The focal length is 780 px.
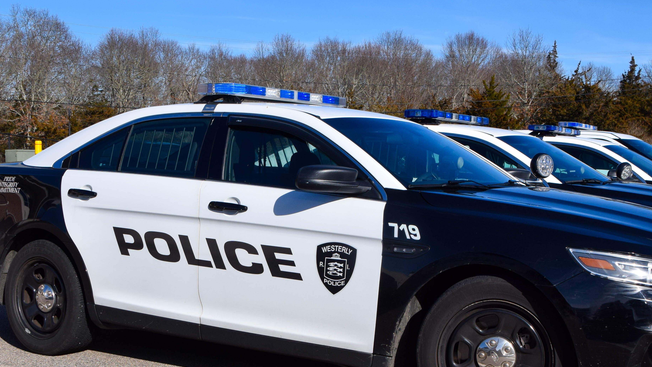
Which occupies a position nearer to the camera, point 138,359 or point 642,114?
point 138,359

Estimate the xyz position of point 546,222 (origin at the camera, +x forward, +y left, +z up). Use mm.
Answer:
(3576, -1037, -184)

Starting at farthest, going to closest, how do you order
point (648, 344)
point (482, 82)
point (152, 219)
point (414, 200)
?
1. point (482, 82)
2. point (152, 219)
3. point (414, 200)
4. point (648, 344)

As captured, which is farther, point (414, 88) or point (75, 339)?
point (414, 88)

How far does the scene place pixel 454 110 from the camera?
6062cm

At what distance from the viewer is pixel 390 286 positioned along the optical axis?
152 inches

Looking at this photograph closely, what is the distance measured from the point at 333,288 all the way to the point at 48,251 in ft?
7.00

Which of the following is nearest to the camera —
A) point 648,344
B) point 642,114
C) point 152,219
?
point 648,344

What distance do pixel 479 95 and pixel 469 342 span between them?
48.8 m

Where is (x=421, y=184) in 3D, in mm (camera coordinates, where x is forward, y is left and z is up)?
(4184, -520, -3)

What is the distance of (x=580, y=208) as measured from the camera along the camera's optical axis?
387 centimetres

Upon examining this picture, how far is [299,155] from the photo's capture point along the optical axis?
437 cm

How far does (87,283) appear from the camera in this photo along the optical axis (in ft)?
16.4

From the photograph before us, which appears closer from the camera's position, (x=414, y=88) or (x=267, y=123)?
(x=267, y=123)

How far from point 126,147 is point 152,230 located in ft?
2.10

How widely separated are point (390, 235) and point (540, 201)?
2.62 ft

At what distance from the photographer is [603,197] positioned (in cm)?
495

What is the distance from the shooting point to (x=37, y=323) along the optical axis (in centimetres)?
525

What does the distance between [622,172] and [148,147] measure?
17.0 ft

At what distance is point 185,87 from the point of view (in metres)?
70.4

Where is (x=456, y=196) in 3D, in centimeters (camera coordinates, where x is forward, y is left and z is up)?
(389, -66, -7)

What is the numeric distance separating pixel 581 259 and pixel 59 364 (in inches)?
132

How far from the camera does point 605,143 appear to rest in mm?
10545
